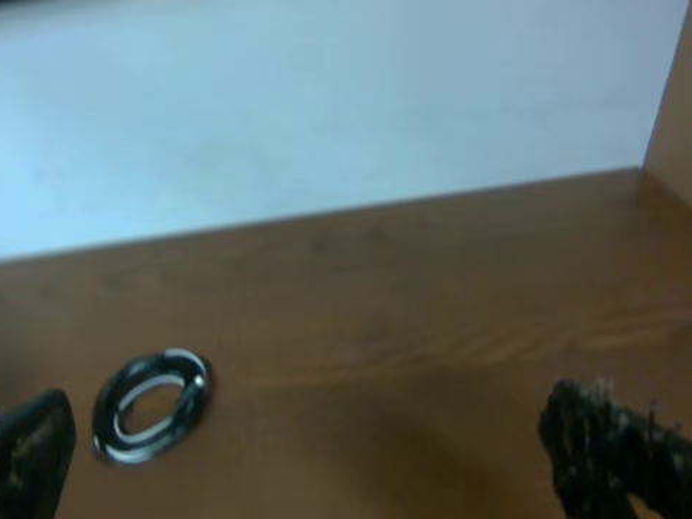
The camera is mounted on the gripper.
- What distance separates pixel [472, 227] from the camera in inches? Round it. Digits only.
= 28
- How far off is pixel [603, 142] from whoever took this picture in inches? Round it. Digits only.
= 32
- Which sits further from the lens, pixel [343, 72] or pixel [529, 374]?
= pixel [343, 72]
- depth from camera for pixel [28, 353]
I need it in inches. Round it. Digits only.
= 23
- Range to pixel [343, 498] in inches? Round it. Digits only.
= 17
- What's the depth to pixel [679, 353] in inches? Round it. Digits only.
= 20
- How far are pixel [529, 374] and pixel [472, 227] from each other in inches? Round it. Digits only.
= 10
